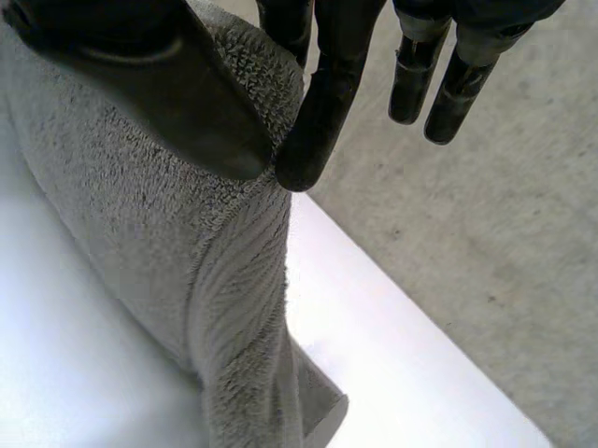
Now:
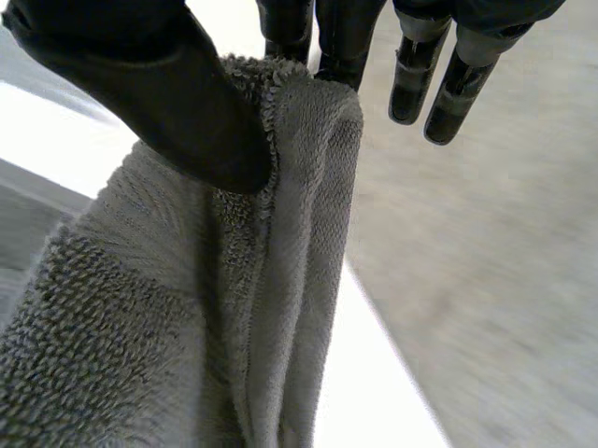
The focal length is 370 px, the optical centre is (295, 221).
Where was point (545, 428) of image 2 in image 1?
[418, 219]
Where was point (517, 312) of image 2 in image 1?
[389, 149]
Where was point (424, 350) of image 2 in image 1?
[338, 199]
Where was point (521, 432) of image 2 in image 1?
[406, 227]
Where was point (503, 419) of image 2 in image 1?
[395, 224]
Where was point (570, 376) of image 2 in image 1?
[426, 179]
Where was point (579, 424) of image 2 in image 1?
[436, 207]
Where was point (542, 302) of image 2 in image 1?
[402, 137]
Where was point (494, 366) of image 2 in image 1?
[383, 192]
